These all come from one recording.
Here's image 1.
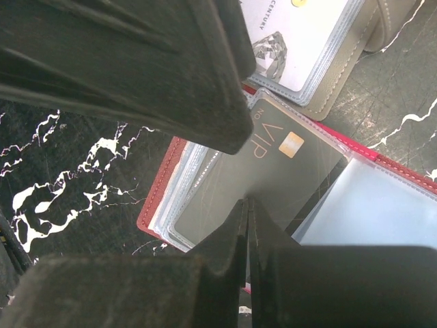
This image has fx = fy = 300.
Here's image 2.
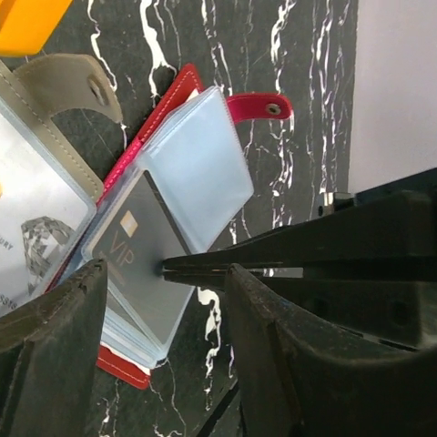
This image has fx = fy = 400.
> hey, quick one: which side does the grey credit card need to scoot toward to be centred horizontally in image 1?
Left
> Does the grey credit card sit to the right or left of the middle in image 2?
Left
